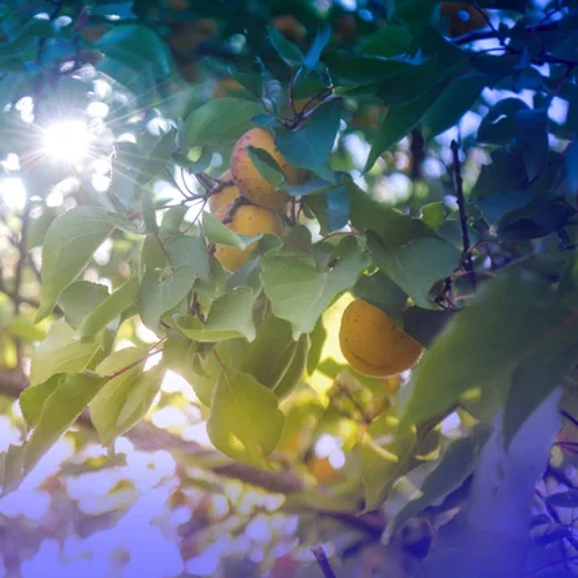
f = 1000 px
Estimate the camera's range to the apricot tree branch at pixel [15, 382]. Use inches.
37.0 in
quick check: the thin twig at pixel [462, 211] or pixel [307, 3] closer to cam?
The thin twig at pixel [462, 211]
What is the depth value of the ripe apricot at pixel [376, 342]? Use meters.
0.526 m
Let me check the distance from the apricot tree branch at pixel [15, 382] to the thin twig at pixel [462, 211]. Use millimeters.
549 mm
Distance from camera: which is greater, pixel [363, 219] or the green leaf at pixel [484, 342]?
Pixel [363, 219]
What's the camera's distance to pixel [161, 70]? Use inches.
27.7 in
